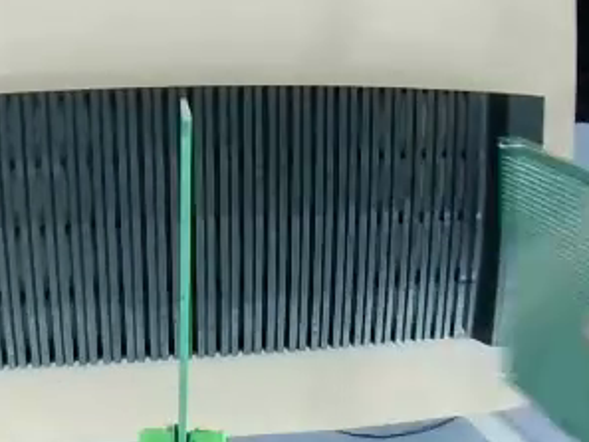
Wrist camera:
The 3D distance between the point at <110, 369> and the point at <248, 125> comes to 191 millimetres.
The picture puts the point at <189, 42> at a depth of 447 millimetres.
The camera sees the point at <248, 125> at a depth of 446 millimetres.
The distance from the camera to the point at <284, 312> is 476 millimetres.
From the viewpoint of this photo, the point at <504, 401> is 571 millimetres away.
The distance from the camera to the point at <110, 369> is 467 millimetres.
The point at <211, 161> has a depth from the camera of 443 millimetres.
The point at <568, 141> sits 541 millimetres from the camera.
